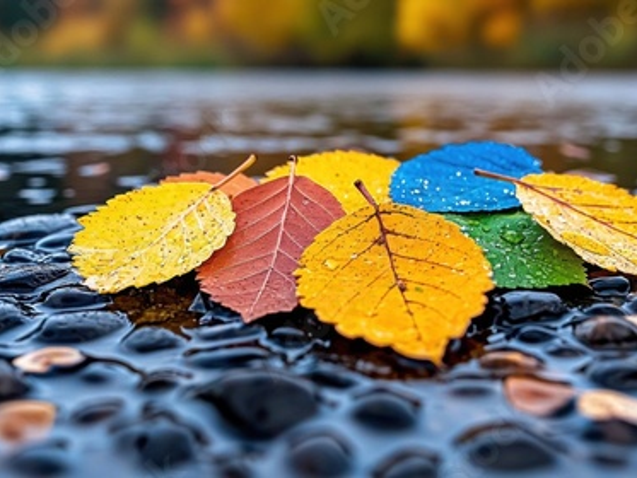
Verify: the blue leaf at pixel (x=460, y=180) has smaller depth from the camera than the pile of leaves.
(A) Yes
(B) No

B

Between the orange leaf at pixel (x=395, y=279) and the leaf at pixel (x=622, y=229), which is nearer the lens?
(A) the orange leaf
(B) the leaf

A

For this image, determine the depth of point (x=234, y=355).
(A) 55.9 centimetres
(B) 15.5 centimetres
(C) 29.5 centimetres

C

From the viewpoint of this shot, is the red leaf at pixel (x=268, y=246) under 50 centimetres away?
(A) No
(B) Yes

B

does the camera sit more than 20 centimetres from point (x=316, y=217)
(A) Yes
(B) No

A

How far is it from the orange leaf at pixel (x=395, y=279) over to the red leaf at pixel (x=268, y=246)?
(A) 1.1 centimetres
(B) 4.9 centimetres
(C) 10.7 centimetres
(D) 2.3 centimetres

B

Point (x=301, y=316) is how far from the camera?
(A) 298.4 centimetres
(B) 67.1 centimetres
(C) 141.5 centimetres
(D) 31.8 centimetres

D

